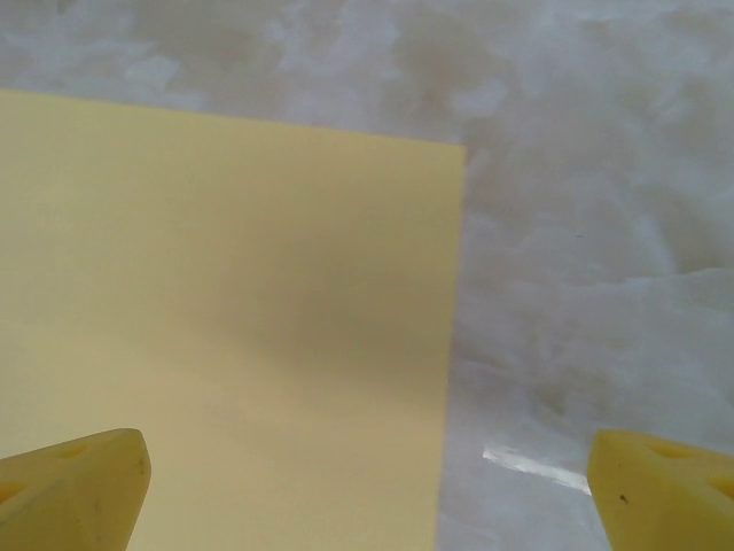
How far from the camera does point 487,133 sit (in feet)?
0.610

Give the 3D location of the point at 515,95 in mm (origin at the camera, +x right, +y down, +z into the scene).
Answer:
(63, -78, 190)

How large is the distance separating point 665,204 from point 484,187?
7.8 cm

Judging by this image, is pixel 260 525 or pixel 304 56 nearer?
pixel 260 525

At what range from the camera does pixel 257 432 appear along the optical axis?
160 millimetres

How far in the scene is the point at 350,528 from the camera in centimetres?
15.7

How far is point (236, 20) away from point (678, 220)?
20.2 centimetres

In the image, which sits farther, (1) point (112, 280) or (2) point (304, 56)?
(2) point (304, 56)

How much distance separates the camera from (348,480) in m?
0.160

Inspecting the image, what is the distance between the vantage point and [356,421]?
16.3 cm

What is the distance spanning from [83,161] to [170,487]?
4.96 inches

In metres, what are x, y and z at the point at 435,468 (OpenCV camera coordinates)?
(0.025, 0.068, 0.162)

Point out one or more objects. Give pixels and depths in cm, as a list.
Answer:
- sheet (229,309): 16.7 cm

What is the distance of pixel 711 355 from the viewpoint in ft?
0.580

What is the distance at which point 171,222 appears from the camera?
171mm

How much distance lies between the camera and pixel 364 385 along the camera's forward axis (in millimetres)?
166

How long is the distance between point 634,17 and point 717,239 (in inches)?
4.14
